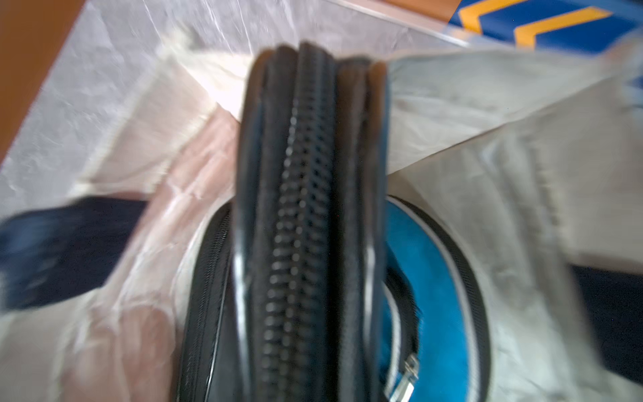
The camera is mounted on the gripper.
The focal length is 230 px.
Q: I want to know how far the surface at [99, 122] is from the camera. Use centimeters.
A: Approximately 35.7 cm.
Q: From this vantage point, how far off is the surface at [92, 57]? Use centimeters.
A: That's 37.2 cm.
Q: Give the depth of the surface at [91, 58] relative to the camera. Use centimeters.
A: Around 37.2 cm.
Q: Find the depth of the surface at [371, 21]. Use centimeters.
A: About 35.1 cm.
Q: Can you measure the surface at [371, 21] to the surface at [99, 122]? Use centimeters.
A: I get 45.3 cm.
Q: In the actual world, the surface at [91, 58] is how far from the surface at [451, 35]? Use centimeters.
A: It comes to 58.1 cm.
